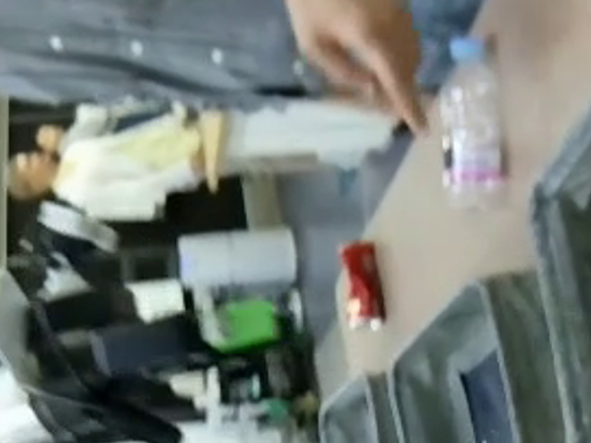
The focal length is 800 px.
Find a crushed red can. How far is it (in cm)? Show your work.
Position in the image: (356, 256)
Endpoints: (359, 240), (366, 327)
Apparent size = √((366 − 359)² + (327 − 240)²) = 87 px
Actual size ≈ 13.2 cm
Depth = focal length × actual size / apparent size = 800 × 13.2 / 87 = 121.4 cm
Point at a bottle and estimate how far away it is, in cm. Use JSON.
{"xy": [469, 103], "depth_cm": 73.0}
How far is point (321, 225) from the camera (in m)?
4.738
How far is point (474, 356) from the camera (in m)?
0.828
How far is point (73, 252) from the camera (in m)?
0.555
